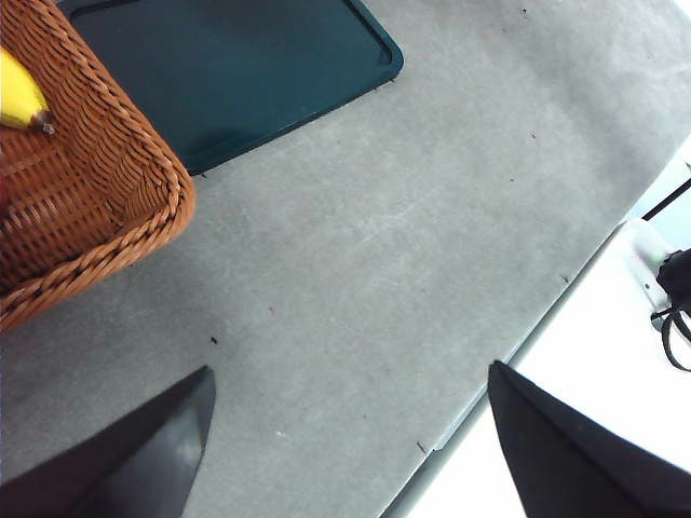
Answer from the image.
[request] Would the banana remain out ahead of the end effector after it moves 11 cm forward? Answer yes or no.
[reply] yes
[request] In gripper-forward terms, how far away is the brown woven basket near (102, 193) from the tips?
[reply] 20.1 cm
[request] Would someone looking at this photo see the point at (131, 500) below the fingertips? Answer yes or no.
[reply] yes
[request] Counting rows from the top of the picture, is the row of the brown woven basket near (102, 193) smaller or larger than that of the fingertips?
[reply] smaller
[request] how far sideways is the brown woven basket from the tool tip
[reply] 16.0 cm to the left
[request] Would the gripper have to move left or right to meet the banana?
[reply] left
